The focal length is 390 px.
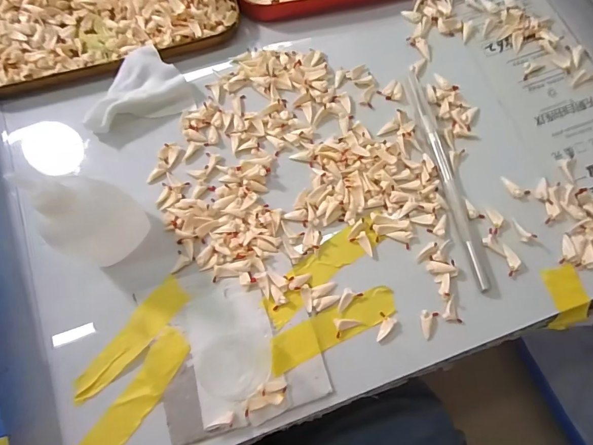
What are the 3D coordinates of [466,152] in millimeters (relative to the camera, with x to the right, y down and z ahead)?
(113, -46, 258)

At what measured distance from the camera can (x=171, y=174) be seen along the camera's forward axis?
10.17 inches

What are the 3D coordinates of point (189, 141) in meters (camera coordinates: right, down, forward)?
(-0.072, -0.054, 0.262)

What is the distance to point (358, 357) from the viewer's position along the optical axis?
0.23 meters

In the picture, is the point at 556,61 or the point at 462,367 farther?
the point at 462,367

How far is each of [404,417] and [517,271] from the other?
230 millimetres

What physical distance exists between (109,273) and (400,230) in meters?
0.18

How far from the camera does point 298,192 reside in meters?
0.25

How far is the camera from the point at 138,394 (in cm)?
22.2

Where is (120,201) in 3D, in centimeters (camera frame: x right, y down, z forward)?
(-10.0, -1.2, 22.0)

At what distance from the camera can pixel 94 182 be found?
0.660ft

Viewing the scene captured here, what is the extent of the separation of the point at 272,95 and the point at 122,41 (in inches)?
4.55

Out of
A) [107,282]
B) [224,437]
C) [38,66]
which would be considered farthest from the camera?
[38,66]

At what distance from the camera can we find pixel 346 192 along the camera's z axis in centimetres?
24.8

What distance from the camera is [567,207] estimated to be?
0.791ft

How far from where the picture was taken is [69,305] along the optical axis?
236 mm

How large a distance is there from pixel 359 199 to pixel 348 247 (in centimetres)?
3.1

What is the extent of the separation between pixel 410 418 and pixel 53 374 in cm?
32.5

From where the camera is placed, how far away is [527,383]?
0.90 meters

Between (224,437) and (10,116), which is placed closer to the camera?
(224,437)

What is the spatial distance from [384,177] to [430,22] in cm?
12.8

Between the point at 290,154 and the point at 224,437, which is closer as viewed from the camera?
the point at 224,437

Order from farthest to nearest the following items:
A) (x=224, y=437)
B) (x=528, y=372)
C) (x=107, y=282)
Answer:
(x=528, y=372) → (x=107, y=282) → (x=224, y=437)
